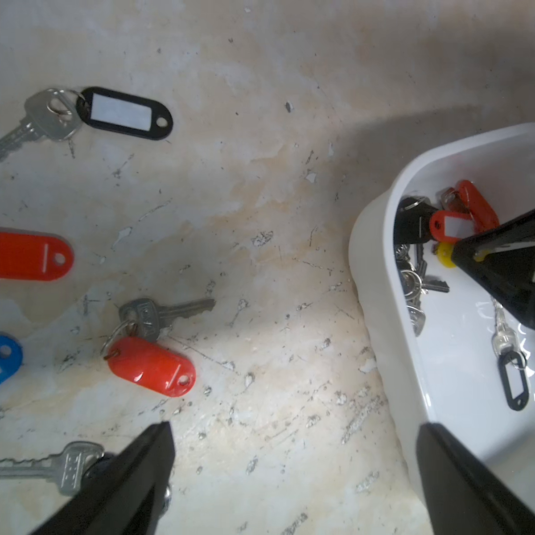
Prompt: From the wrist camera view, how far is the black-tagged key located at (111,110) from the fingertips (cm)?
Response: 18.7

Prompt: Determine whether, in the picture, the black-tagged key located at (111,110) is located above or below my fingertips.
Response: above

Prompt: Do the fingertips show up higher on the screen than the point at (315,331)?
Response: no

